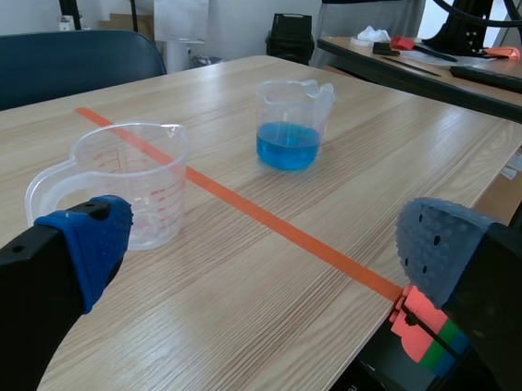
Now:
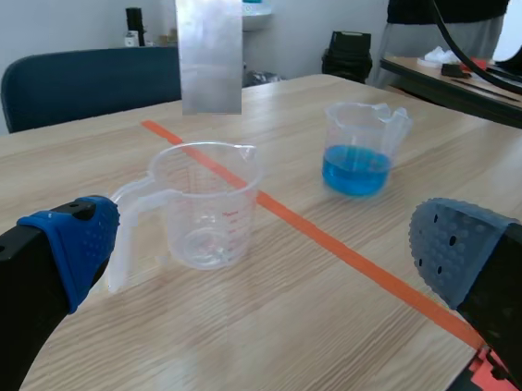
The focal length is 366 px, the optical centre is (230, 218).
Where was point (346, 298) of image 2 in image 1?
[278, 266]
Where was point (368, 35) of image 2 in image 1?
[309, 17]
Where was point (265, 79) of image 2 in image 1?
[210, 63]
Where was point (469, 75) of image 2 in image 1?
[398, 52]
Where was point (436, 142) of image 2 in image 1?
[366, 117]
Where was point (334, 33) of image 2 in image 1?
[276, 15]
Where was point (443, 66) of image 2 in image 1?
[375, 44]
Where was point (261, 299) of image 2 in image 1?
[196, 274]
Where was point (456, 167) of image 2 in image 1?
[384, 139]
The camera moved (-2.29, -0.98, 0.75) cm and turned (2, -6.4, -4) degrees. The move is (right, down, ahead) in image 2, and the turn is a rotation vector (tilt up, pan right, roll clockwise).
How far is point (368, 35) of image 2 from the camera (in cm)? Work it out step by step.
In image 1: (309, 17)
Lens distortion: small
Without the rotation = (309, 17) rotated by (-2, 6.4, 4) degrees = (365, 35)
Parallax in x = 365 - 368 = -3 px, too small to triangulate
Estimated depth ≈ 222.2 cm
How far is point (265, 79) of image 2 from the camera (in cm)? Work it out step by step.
In image 1: (210, 63)
Lens distortion: small
Without the rotation = (210, 63) rotated by (-2, 6.4, 4) degrees = (261, 78)
Parallax in x = 261 - 265 = -4 px, too small to triangulate
Estimated depth ≈ 260.4 cm
